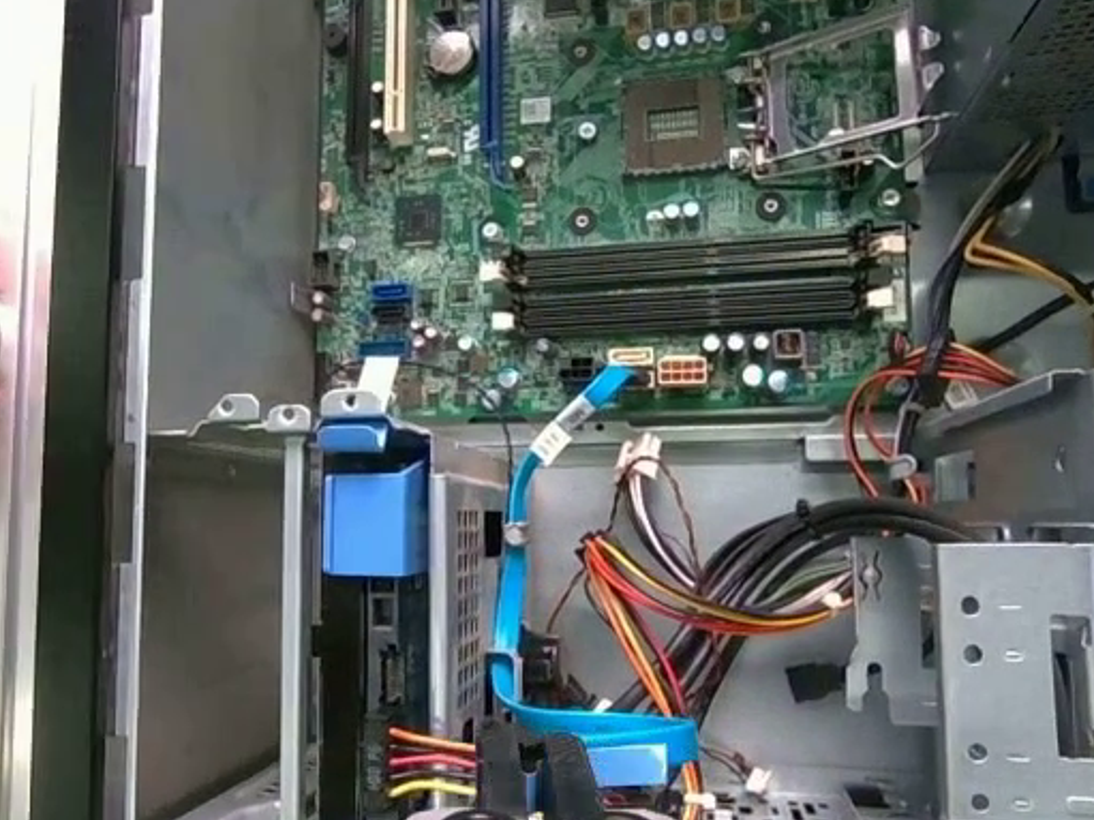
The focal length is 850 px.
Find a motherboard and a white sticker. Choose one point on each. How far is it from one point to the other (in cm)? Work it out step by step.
Motherboard: pixel (557, 200), depth ≈ 35.9 cm
White sticker: pixel (534, 112), depth ≈ 36.4 cm
Difference in the image plane ≈ 4.1 cm
Depth difference = 36.4 − 35.9 = 0.5 cm
Straight-line distance = √(difference in the image plane² + depth difference²) = √(4.1² + 0.5²) = 4.1 cm
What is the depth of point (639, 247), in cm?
34.2
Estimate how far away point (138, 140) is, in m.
0.233
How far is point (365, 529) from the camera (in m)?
0.218
